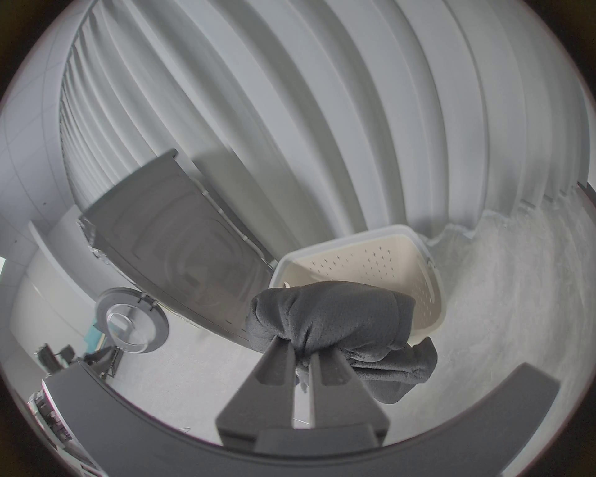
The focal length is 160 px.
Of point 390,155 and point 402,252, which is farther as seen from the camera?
point 390,155

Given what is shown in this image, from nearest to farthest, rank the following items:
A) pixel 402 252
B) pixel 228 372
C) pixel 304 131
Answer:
pixel 402 252 < pixel 304 131 < pixel 228 372

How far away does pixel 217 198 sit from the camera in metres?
0.664

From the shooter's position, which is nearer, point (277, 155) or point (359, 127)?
point (359, 127)

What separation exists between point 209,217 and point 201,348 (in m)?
0.905

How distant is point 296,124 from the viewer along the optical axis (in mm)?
426

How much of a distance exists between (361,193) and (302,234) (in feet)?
1.079

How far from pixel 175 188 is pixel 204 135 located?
281 millimetres

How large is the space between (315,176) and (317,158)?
7.5cm

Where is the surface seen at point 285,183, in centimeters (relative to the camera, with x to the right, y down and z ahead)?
(-5.4, -22.5, 64.6)

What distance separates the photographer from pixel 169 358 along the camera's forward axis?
0.892 m

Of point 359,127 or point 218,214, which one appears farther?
point 218,214

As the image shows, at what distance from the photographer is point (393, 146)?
46.6cm

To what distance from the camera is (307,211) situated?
2.408ft

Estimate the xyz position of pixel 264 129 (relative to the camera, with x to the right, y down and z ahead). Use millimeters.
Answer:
(-129, -410, 534)

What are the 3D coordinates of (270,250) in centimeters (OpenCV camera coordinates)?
(-15.3, 6.6, 88.0)

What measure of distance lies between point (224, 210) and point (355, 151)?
582 mm

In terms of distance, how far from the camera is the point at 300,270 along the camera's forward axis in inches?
19.92

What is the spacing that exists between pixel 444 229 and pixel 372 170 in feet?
1.619

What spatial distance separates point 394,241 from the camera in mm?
364

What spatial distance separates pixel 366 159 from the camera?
467mm

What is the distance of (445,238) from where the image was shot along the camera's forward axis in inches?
22.58

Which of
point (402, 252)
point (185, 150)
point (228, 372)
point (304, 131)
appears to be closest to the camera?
point (402, 252)
